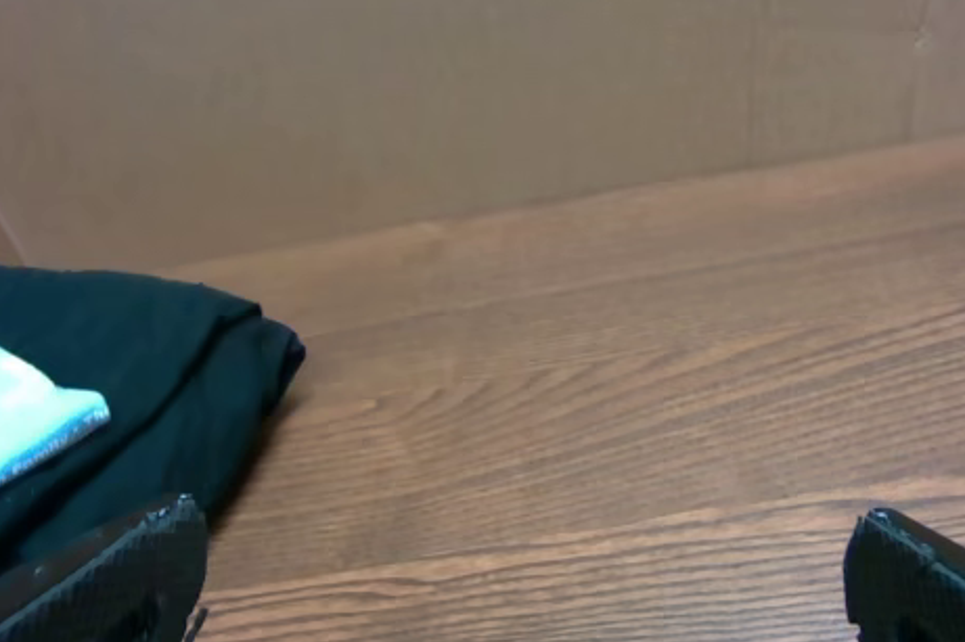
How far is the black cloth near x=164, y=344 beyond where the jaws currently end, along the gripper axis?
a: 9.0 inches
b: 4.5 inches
a
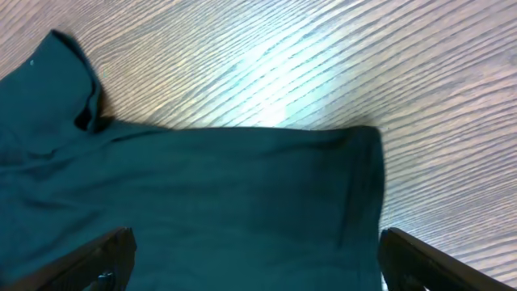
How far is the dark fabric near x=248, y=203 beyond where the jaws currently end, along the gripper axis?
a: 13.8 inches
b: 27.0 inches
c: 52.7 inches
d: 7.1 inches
d
